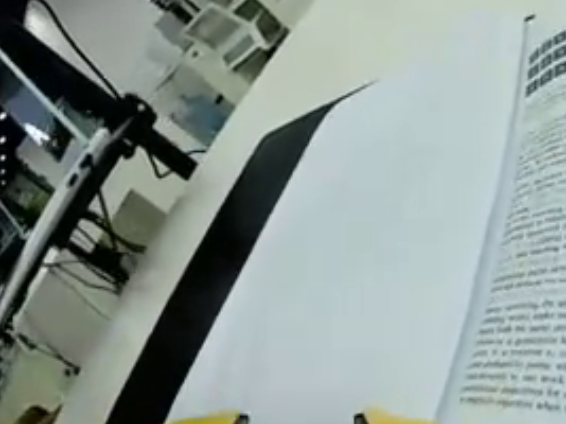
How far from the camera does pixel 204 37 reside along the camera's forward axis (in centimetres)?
318.9

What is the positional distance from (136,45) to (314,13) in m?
4.000

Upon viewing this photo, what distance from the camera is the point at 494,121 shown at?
184 mm

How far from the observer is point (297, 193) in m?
0.306

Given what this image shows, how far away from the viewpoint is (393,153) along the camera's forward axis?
9.43 inches

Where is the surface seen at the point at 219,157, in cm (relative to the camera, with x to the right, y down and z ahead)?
(-7.8, -6.7, 54.6)

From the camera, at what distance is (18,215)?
4.000 ft

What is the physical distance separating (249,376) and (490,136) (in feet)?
0.527

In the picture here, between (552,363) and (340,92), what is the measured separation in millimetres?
308

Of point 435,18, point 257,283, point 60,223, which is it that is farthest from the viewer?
point 60,223

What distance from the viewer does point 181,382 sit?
268 millimetres

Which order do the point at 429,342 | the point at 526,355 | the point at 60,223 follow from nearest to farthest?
the point at 526,355, the point at 429,342, the point at 60,223

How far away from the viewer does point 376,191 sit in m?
0.229

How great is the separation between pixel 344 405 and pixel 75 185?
1.309ft

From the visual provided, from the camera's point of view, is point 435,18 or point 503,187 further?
point 435,18

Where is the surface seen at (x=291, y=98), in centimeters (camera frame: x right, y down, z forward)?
(0.9, -12.2, 47.1)

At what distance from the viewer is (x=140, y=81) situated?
4099 millimetres

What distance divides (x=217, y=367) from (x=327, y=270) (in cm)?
8.5

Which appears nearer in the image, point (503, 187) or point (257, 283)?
point (503, 187)

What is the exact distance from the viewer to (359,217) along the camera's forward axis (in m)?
0.226

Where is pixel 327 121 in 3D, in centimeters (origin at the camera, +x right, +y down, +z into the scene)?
(3.5, -7.1, 34.7)

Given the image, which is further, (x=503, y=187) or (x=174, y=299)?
(x=174, y=299)

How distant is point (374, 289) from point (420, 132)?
0.095 meters
